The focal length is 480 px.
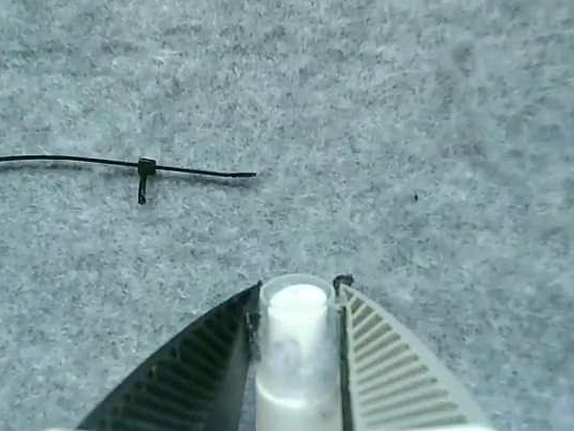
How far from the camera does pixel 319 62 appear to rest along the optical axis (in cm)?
14.2

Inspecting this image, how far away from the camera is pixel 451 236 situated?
5.46 inches

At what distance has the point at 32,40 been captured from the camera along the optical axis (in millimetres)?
157

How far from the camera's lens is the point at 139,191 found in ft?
0.49

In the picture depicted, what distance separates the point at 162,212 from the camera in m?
0.15

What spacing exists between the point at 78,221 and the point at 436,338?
0.12 metres

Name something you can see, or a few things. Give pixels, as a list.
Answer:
- black cable tie (144, 167)

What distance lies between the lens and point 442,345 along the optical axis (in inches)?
5.56

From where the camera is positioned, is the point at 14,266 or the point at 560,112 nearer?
the point at 560,112

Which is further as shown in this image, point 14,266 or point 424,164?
point 14,266

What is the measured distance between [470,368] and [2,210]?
159 mm

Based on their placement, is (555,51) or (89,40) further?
(89,40)

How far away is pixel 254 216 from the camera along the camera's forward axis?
148mm

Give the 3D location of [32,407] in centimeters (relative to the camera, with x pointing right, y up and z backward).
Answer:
(-9.0, -6.7, -16.6)

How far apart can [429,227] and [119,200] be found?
0.319ft

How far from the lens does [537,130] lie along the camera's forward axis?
0.438 ft

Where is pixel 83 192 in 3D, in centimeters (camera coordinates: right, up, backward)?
(-6.7, 0.8, -15.7)

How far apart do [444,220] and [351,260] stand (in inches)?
1.15
